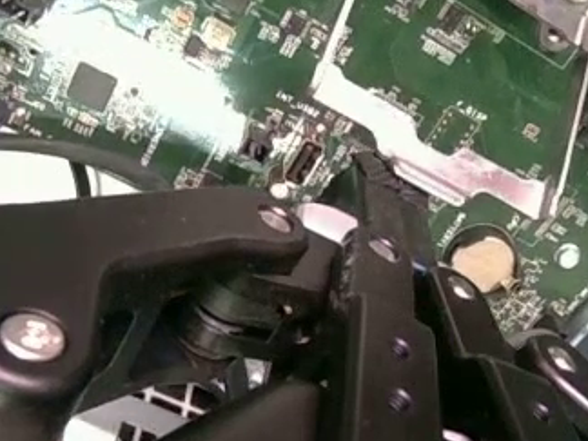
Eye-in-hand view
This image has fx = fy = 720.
Is it the motherboard located at x=476, y=49 or the spot at pixel x=583, y=265 that's farther from the camera?
[A] the motherboard located at x=476, y=49
[B] the spot at pixel x=583, y=265
B
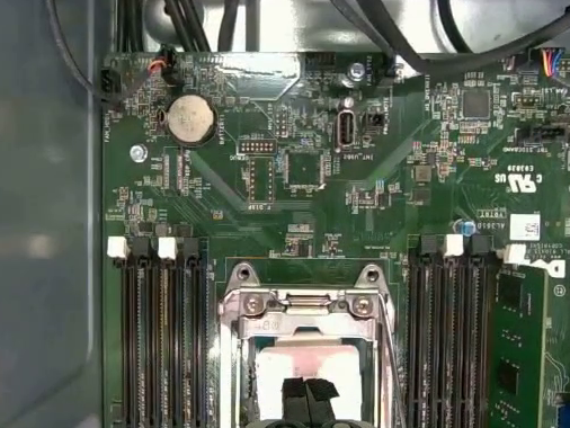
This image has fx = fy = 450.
Is it the grey wall located at x=11, y=234 or the green motherboard located at x=294, y=167 that's farther from the camera?
[A] the green motherboard
[B] the grey wall
A
